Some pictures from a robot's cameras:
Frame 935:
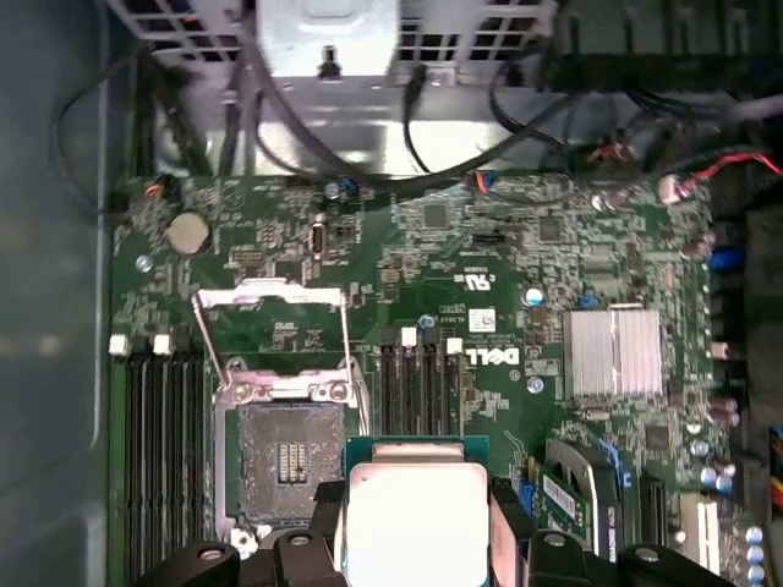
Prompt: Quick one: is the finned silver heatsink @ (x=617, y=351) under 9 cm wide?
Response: yes

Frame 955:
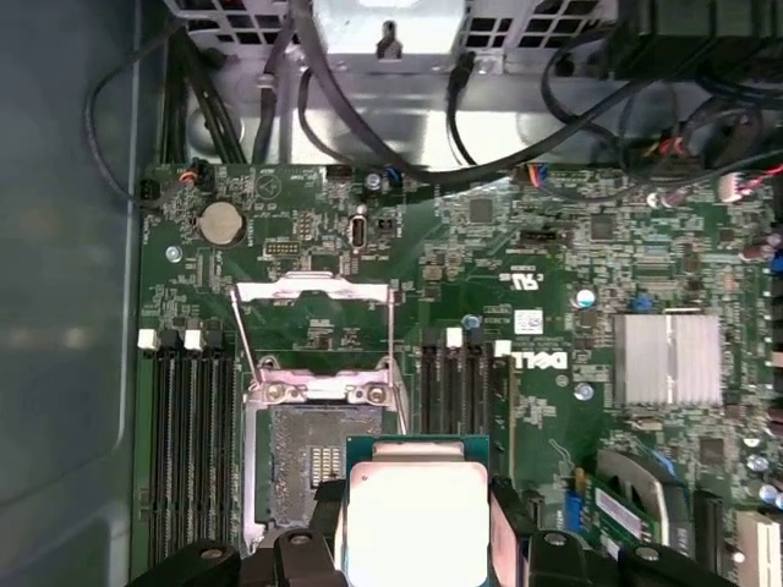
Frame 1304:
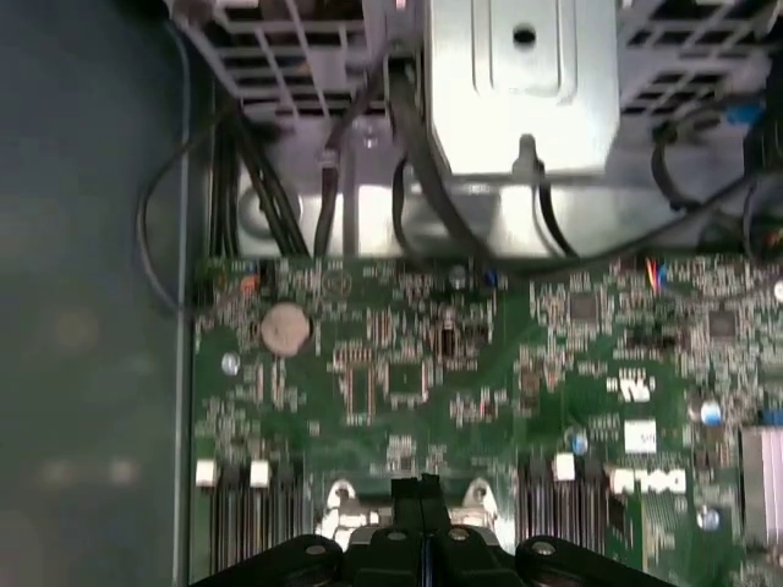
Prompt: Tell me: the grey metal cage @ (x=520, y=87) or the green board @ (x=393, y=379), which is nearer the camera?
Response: The nearer one is the grey metal cage.

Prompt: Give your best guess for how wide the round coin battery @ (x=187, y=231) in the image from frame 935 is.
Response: Approximately 2.2 cm.

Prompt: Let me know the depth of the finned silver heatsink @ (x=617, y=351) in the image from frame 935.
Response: Close to 23.3 cm.

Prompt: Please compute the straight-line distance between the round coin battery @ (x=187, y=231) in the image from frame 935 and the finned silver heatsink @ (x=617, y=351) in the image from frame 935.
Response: About 21.7 cm.

